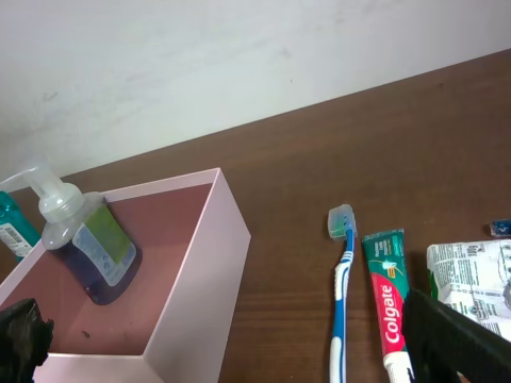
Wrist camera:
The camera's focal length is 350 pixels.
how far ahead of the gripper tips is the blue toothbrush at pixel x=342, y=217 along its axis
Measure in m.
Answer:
0.216 meters
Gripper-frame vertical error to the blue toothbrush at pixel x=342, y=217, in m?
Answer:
down by 0.088 meters
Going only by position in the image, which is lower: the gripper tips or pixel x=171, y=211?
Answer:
the gripper tips
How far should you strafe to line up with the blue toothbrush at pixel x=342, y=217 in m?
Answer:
right by 0.126 meters
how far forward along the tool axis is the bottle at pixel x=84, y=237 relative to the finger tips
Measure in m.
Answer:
0.220 meters
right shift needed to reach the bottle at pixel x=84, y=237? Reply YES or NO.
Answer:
NO
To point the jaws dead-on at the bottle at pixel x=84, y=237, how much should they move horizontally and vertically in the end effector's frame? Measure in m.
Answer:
left by 0.124 meters and down by 0.114 meters
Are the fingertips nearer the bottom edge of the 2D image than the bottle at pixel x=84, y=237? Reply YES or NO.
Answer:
YES
